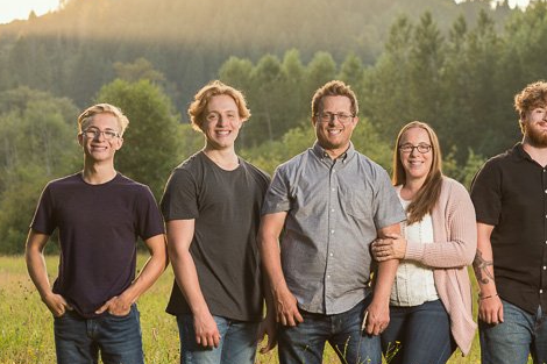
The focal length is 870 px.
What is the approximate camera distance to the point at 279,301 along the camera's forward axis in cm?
471

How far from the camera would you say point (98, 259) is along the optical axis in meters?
5.08

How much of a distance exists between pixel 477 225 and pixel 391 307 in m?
0.74

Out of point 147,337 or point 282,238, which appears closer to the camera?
point 282,238

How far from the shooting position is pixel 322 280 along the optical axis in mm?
4766

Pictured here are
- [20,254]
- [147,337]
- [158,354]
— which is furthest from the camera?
[20,254]

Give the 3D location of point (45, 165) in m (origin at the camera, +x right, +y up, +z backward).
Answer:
(-20.07, 1.40, -79.86)

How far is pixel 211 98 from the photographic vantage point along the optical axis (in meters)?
5.00

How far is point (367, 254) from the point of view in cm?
484

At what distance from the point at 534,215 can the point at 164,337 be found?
5.94 meters

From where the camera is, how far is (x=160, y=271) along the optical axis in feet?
16.6

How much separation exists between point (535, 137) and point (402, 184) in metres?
0.85

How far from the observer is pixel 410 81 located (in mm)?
73753

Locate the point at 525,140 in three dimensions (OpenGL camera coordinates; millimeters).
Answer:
(1511, 253, -5086)

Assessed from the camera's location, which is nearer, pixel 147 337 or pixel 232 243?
pixel 232 243

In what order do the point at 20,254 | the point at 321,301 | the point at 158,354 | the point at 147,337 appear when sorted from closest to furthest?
the point at 321,301 → the point at 158,354 → the point at 147,337 → the point at 20,254

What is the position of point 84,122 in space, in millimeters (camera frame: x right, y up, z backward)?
(-1103, 347, -5269)

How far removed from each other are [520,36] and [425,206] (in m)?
72.7

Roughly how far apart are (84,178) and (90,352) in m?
1.02

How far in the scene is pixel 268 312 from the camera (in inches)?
196

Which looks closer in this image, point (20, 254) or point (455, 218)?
point (455, 218)

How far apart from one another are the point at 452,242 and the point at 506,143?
63851 millimetres

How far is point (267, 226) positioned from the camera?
15.9ft
